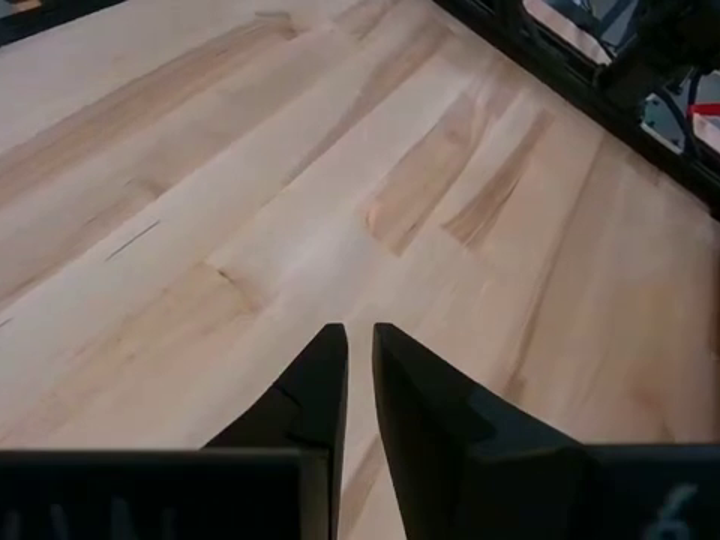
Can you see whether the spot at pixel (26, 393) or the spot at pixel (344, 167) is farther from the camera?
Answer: The spot at pixel (344, 167).
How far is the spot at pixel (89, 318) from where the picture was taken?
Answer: 8.8 inches.
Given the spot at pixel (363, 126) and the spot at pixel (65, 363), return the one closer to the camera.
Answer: The spot at pixel (65, 363).
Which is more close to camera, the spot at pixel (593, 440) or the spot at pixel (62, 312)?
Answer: The spot at pixel (62, 312).
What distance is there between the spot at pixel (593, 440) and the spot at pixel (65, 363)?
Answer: 11.9 inches.
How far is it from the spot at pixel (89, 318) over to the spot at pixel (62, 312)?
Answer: 0.5 inches.
